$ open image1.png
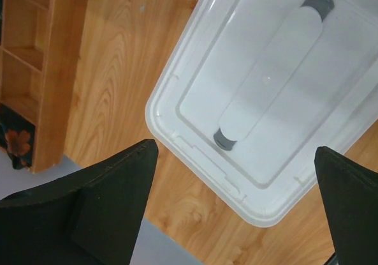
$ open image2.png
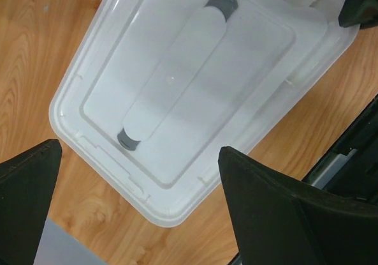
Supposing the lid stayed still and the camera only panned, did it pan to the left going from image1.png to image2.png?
no
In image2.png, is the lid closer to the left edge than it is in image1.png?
yes
